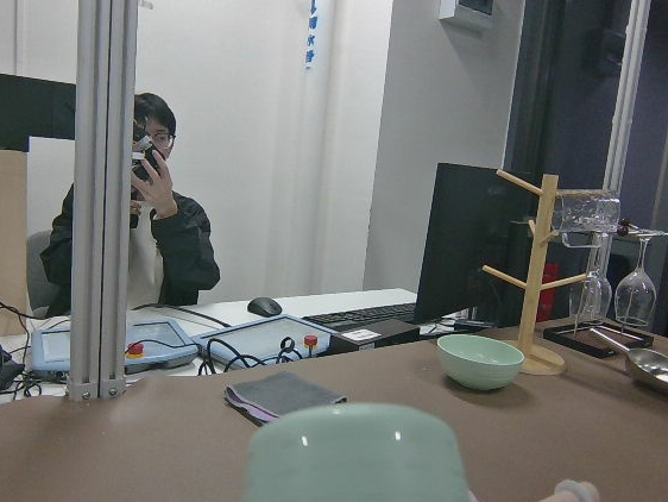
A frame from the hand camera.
(1) From the viewpoint of this shot, is the point at (x=352, y=255) under 6 meters away? Return JSON.
Solution: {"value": true}
(2) Work out whether the point at (x=338, y=366) or the point at (x=136, y=27) is the more distant one. Return JSON.
Solution: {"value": "point at (x=338, y=366)"}
(3) Depth check: which is nearer the camera, the point at (x=505, y=303) or the point at (x=61, y=466)? Return JSON.
Solution: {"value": "point at (x=61, y=466)"}
(4) Can you tell how far the point at (x=399, y=339) is from the camera? (in metres) Return JSON.
Solution: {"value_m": 1.25}
(5) Would the point at (x=624, y=113) be more than 2.4 meters from the camera in this shot? Return JSON.
Solution: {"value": false}
(6) What's the 3D distance the point at (x=352, y=255) to the point at (x=338, y=366)? (in metres) Return JSON.
Solution: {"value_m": 1.82}
(7) Say how far the point at (x=399, y=339) is from the point at (x=624, y=113). (in metres) Return JSON.
Solution: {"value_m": 0.76}
